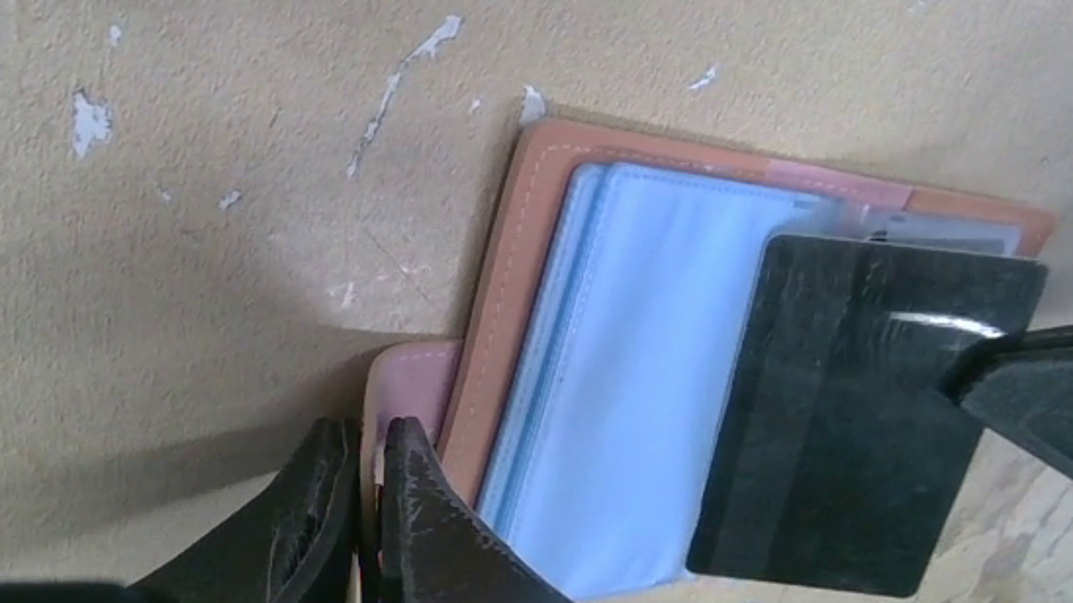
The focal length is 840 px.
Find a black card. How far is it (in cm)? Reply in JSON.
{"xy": [846, 439], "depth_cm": 18.0}
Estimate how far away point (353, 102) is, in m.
0.130
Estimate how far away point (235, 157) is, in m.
0.126
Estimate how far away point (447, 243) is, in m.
0.147
